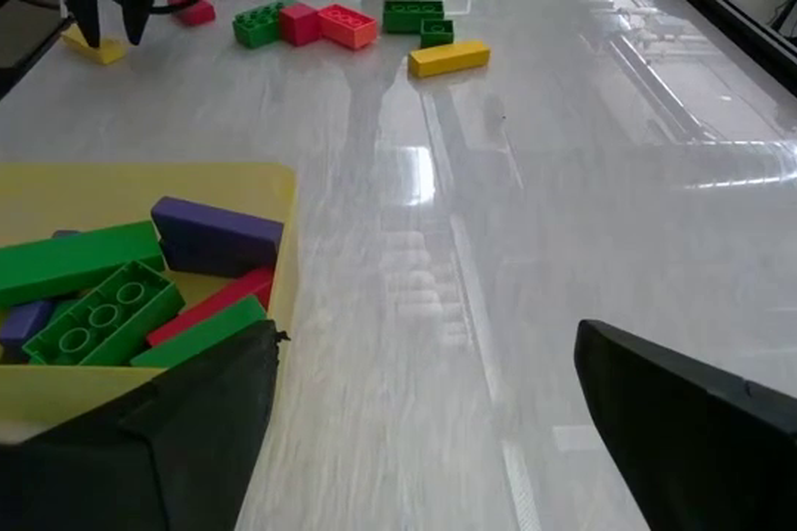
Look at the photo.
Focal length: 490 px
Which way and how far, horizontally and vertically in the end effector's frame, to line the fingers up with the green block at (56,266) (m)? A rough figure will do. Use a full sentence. The alignment correction needed for the green block at (56,266) in the gripper frame is 0.18 m left and 0.03 m down.
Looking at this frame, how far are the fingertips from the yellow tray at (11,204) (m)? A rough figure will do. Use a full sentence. The separation between the fingertips and the yellow tray at (11,204) measures 0.29 m.
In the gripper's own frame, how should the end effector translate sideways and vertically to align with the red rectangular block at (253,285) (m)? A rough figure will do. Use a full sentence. In the end effector's frame, pointing the fingers straight at the red rectangular block at (253,285) calls for a shift of 0.08 m left and 0.05 m down.
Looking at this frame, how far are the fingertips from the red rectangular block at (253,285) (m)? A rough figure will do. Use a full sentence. The separation between the fingertips and the red rectangular block at (253,285) measures 0.17 m.
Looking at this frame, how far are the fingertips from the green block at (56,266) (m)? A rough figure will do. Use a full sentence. The separation between the fingertips and the green block at (56,266) measures 0.23 m.
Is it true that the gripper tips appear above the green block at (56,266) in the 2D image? No.
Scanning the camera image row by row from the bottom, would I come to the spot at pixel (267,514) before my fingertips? Yes.
